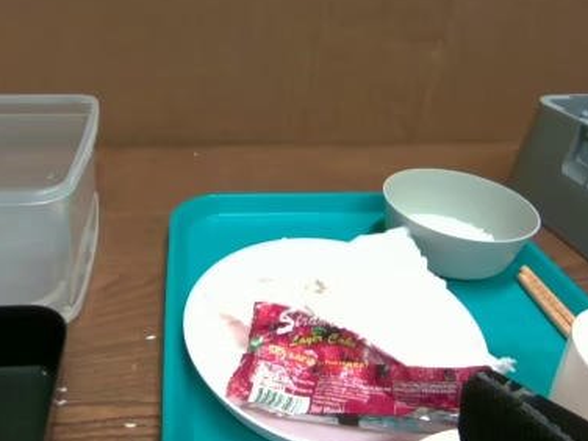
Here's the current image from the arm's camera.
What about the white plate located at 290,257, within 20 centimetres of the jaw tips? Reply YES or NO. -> NO
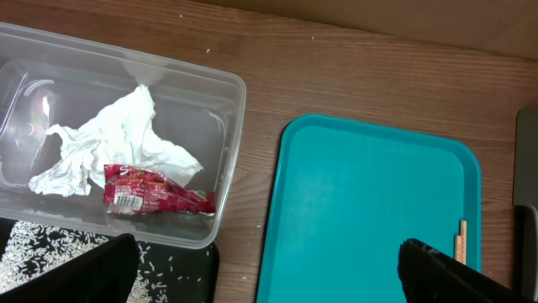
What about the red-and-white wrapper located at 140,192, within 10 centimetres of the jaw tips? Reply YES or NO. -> NO
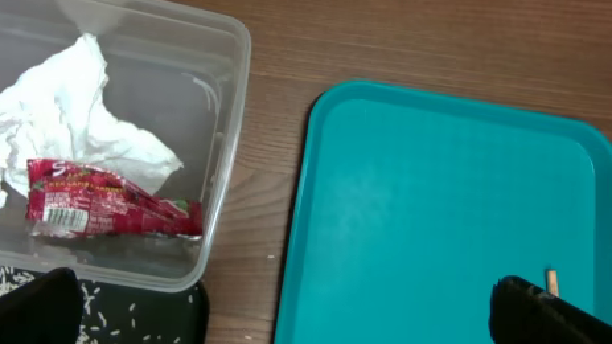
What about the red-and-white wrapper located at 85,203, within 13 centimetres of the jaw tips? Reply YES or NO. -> NO
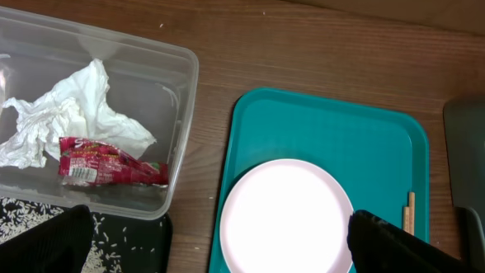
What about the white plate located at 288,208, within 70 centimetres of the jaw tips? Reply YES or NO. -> YES
